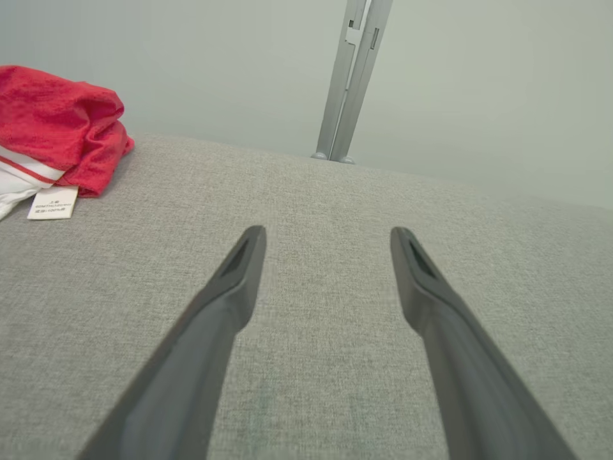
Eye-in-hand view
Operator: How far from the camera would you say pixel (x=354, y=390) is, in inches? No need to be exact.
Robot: Approx. 6in
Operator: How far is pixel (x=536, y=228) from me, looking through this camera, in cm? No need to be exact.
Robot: Approx. 34cm
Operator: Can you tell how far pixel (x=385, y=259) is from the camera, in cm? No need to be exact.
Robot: Approx. 24cm
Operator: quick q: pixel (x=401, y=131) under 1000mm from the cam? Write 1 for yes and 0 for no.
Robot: 1
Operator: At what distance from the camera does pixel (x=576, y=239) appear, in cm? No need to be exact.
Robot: Approx. 34cm
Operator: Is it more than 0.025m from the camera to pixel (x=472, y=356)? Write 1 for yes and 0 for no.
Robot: 1
